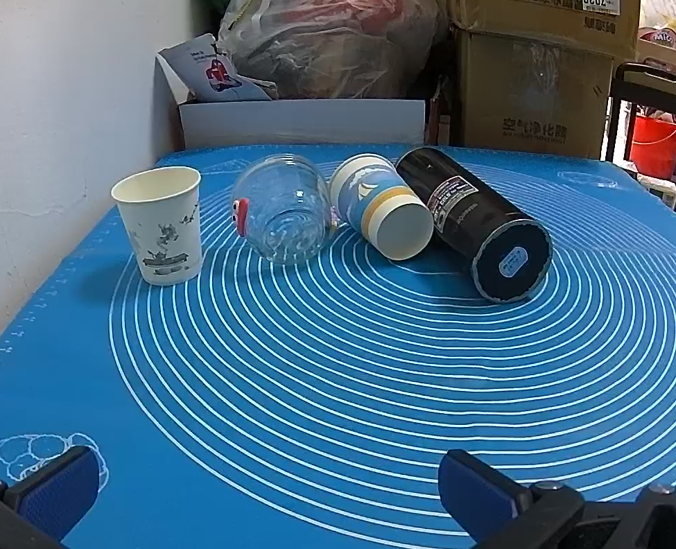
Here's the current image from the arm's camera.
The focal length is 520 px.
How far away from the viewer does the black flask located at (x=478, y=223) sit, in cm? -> 36.4 centimetres, roughly.
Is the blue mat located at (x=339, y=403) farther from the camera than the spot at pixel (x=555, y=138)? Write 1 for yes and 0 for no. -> 0
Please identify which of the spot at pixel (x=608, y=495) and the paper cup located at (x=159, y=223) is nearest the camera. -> That would be the spot at pixel (x=608, y=495).
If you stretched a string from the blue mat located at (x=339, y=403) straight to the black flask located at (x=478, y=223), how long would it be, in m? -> Approximately 0.168 metres.
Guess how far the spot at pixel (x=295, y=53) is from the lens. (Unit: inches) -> 29.1 inches, roughly.
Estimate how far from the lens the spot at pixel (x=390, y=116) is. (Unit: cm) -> The spot at pixel (x=390, y=116) sits about 71.8 centimetres away.
